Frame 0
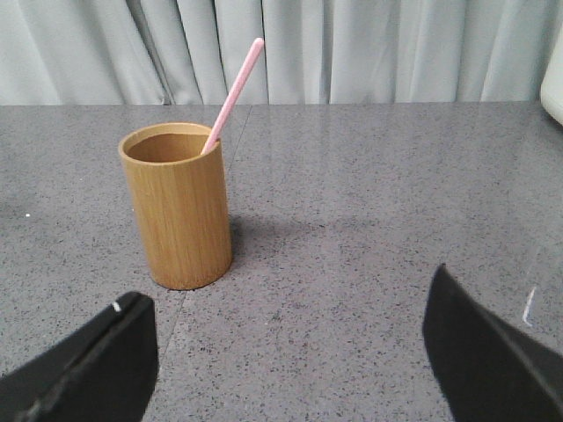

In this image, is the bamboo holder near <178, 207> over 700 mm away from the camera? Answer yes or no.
no

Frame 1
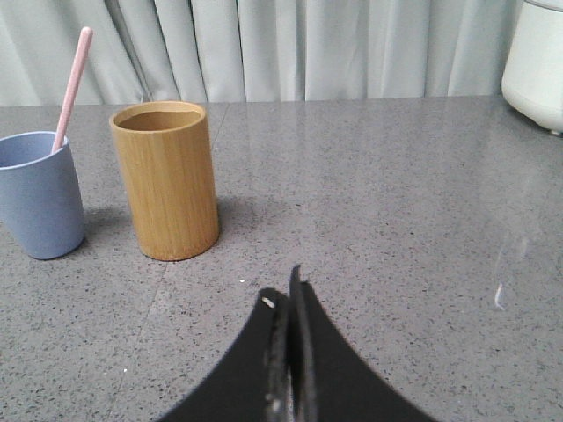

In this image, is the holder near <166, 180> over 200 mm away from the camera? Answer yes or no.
yes

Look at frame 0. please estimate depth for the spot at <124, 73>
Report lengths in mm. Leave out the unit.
780

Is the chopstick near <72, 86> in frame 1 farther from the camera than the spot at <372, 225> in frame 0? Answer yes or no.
no

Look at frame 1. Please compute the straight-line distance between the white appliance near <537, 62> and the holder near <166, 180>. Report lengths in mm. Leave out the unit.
543

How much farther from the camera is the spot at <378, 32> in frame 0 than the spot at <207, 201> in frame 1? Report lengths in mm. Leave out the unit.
299

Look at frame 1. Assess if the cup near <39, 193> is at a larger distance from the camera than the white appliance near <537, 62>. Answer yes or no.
no

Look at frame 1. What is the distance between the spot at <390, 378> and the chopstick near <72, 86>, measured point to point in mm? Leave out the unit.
332

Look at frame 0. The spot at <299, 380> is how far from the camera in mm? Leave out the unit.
316

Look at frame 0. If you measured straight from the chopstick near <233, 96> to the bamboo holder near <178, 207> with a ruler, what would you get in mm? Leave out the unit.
98

